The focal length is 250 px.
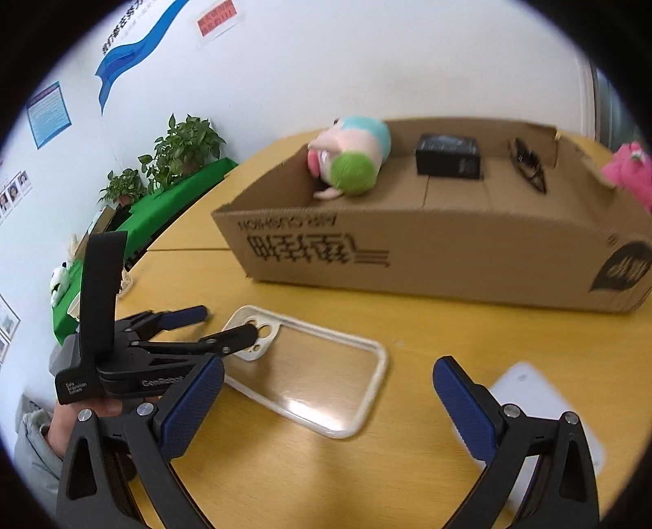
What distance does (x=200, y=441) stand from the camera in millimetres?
157

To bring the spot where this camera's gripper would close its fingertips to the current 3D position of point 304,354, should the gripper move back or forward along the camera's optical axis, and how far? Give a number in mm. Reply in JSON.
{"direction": "forward", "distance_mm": 66}

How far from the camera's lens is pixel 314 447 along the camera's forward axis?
5.50 inches

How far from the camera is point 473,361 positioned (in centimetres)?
14.8

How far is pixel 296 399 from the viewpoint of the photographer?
6.62 inches

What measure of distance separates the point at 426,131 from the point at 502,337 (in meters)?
0.384

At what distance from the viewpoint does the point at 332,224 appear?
0.174m

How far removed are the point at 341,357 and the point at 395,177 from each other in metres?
0.297

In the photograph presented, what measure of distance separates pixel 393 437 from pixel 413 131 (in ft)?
1.514

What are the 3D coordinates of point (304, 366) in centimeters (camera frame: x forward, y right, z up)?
(18.8, -1.8, -6.5)

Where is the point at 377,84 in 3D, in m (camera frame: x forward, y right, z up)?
(0.695, 0.185, 0.723)

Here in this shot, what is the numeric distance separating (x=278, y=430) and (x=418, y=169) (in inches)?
14.74

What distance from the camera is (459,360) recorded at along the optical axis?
15.3 centimetres

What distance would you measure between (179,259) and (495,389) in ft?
1.558

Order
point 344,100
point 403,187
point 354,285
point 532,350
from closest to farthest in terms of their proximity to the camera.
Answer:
point 532,350 → point 354,285 → point 403,187 → point 344,100

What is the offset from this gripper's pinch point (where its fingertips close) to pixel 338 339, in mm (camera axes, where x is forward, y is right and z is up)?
(66, 8, -9)

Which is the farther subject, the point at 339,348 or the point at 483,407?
the point at 339,348

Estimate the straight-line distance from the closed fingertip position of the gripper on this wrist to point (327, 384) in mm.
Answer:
56

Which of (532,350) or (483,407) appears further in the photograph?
(532,350)

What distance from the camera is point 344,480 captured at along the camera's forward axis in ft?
0.389

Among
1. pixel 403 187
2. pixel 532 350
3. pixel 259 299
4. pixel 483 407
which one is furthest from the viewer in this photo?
pixel 403 187

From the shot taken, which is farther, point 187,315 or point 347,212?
point 187,315

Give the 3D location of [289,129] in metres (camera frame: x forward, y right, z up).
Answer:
(0.961, -0.169, 0.680)

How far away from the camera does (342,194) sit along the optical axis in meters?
0.352

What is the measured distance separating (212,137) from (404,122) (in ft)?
3.513

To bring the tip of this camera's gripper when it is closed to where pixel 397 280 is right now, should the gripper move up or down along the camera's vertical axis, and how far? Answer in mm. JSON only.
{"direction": "up", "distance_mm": 38}

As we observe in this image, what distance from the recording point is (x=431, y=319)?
0.602 feet
